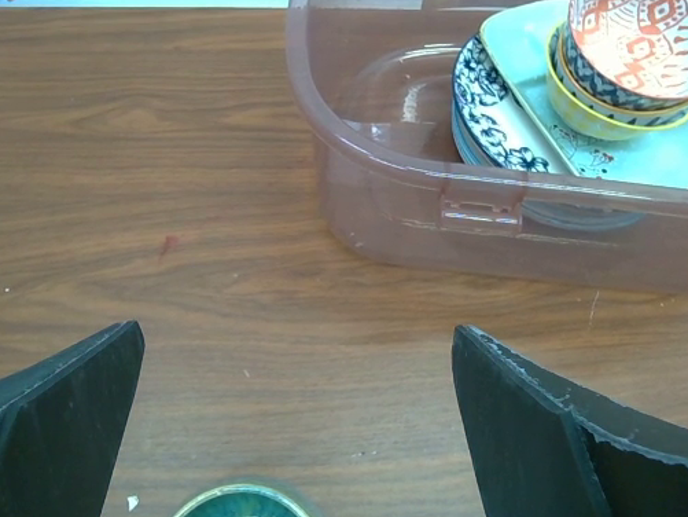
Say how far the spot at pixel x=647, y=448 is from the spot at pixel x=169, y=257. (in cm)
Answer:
39.6 cm.
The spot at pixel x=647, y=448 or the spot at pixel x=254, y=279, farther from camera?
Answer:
The spot at pixel x=254, y=279.
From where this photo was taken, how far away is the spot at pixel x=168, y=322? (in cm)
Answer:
39.8 cm.
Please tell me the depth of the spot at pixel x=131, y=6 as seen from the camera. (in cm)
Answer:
58.0 cm.
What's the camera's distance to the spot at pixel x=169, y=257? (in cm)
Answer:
42.3 cm.
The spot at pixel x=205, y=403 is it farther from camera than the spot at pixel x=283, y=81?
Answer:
No.
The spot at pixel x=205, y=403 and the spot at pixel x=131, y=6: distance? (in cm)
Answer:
45.7 cm.
